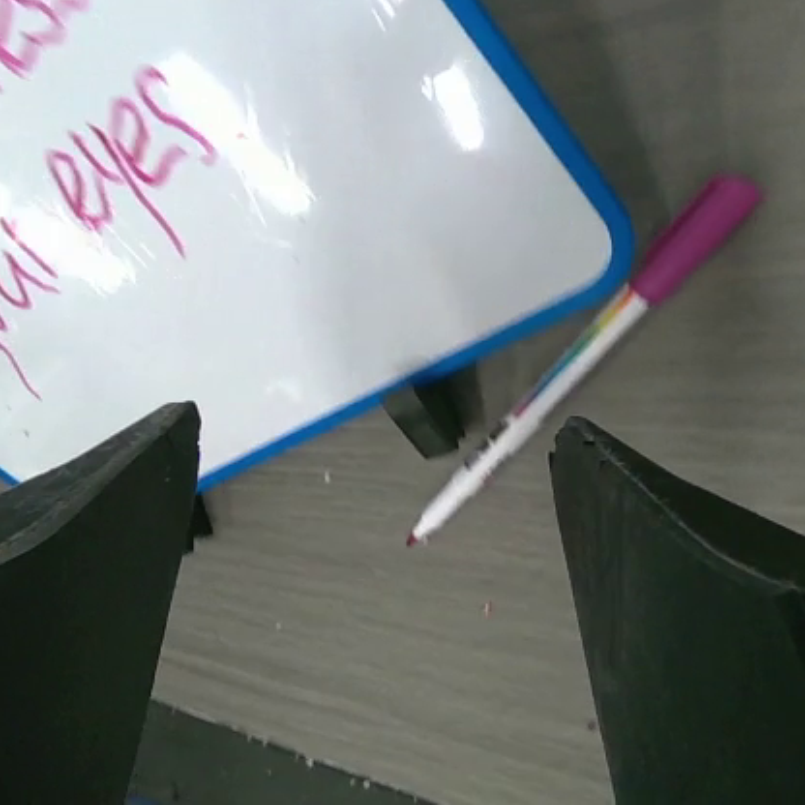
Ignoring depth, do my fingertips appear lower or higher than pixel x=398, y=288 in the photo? lower
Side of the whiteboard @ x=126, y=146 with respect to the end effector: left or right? left
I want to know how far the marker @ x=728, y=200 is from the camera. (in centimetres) 20.7
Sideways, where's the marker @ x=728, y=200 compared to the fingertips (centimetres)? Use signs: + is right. 9.6
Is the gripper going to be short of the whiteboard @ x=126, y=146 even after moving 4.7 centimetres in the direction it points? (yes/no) yes
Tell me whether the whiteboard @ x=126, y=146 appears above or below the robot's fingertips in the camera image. above
